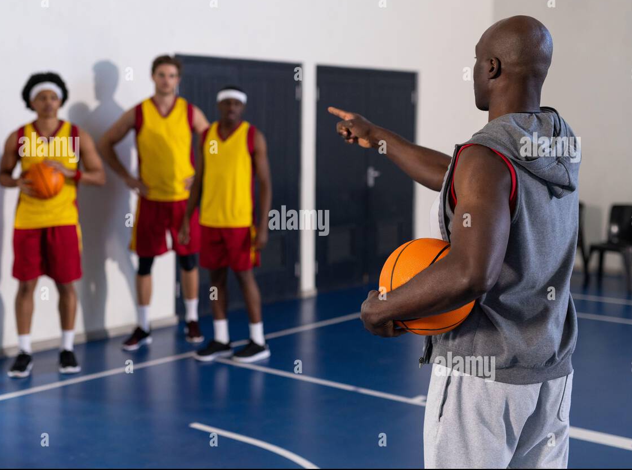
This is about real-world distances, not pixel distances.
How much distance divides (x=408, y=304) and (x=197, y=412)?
298 centimetres

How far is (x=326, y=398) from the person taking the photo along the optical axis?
15.3ft

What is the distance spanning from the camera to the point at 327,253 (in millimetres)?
7967

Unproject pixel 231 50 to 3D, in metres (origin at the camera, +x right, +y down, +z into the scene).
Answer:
(-0.68, -1.48, 6.85)

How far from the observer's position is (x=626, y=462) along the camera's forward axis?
3735mm

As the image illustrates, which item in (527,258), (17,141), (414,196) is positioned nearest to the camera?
(527,258)

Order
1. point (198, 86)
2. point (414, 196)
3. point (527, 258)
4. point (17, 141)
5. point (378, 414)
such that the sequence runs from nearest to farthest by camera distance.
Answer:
point (527, 258) < point (378, 414) < point (17, 141) < point (198, 86) < point (414, 196)

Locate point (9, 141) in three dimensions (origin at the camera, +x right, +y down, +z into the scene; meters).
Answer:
(-1.88, -0.57, 5.18)

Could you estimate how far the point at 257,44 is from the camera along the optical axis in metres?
7.07

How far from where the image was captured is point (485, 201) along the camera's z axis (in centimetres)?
155

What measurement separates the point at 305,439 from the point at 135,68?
3345mm

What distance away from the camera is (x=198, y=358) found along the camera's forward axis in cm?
544

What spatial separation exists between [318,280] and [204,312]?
1379 millimetres

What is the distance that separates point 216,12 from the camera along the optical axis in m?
6.70

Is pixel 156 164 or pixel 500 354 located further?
pixel 156 164

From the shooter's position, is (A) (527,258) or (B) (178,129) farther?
(B) (178,129)

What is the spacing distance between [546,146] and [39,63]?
4631mm

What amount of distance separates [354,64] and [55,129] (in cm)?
351

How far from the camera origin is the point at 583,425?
4253mm

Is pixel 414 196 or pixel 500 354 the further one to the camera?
pixel 414 196

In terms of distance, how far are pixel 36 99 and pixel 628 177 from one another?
245 inches

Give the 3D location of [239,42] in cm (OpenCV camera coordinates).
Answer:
(-62, -156, 690)

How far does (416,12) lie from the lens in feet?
28.4
